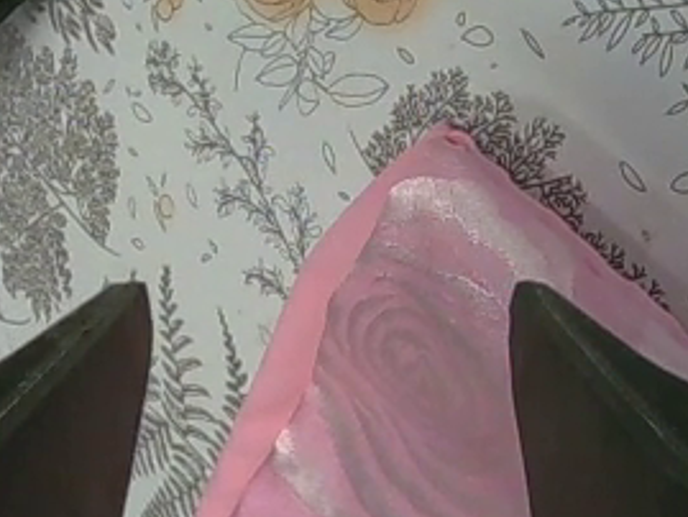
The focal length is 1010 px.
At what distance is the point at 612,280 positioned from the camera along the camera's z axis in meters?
0.19

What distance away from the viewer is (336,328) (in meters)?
0.24

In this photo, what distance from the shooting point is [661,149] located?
200 millimetres

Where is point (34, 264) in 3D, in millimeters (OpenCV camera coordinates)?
(-119, 2, 387)

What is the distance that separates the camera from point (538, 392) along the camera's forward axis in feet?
0.43

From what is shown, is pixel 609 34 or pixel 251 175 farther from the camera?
pixel 251 175

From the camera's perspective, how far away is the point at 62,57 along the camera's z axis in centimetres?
35.5

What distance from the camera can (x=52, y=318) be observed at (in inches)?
14.99

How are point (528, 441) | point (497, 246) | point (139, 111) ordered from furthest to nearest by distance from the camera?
1. point (139, 111)
2. point (497, 246)
3. point (528, 441)

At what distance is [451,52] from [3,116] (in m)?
0.22

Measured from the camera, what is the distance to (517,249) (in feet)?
0.63

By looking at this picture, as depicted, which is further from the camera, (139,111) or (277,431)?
(139,111)

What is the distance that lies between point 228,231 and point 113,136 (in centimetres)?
6.7

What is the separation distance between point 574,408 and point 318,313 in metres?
0.14

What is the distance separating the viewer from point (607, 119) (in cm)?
20.8

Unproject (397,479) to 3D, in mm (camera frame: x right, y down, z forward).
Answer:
(13, 53, 248)

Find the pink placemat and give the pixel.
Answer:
[464, 400]

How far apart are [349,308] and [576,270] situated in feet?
0.20
